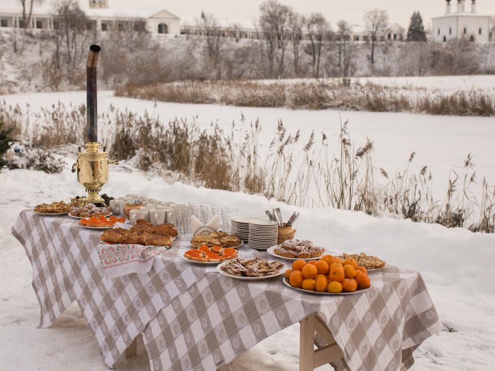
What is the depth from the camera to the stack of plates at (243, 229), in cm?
348.4
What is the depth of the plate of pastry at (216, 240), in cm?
328.9
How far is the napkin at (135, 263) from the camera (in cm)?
320.9
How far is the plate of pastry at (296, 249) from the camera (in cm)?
311.3
